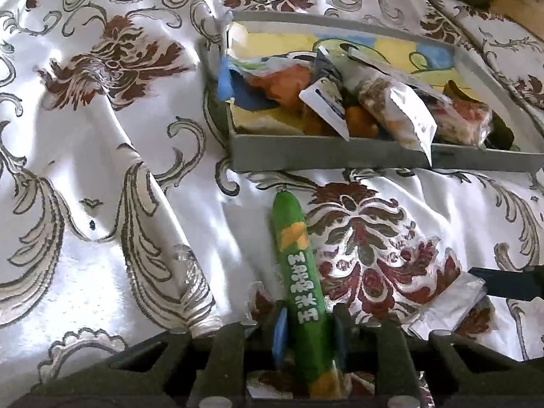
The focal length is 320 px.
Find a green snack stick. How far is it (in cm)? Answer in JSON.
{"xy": [307, 317], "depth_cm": 13.6}
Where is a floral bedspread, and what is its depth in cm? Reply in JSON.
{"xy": [112, 224], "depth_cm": 12.8}
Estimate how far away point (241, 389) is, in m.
0.06
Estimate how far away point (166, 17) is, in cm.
27.9
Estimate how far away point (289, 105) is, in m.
0.24
